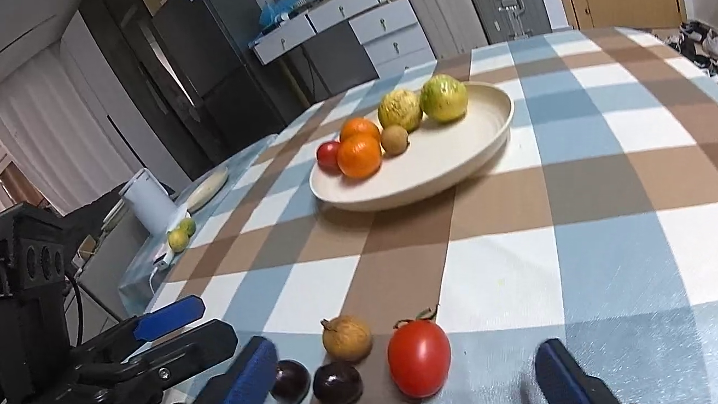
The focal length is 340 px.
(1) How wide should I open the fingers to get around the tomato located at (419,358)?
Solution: 1.2 inches
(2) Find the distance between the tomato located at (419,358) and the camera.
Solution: 5.5 inches
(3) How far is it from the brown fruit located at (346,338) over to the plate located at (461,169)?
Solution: 5.4 inches
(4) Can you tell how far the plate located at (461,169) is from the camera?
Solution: 9.0 inches
